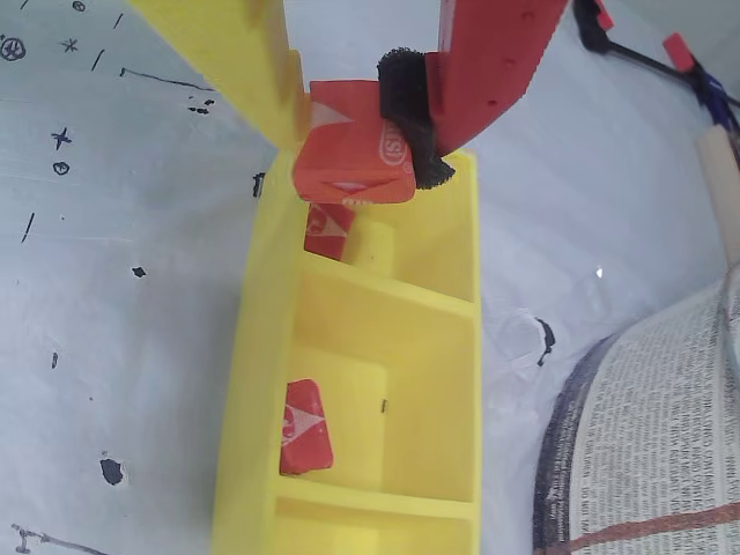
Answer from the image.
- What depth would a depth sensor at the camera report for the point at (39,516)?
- 116mm, roughly.
